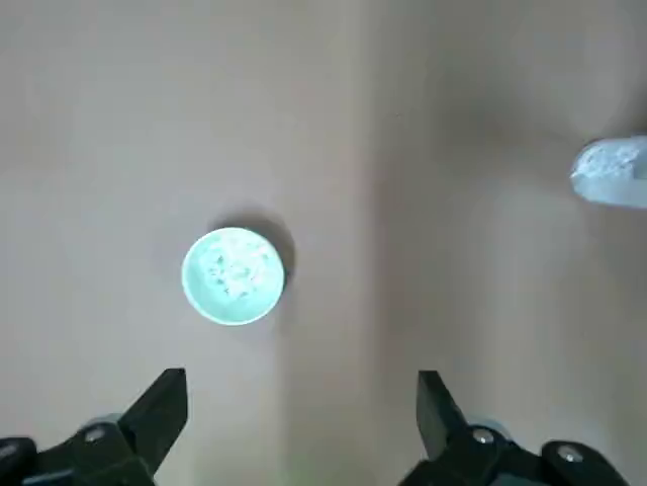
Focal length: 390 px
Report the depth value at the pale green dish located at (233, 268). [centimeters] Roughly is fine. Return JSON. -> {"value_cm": 57}
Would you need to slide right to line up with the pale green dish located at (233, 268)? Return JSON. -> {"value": false}
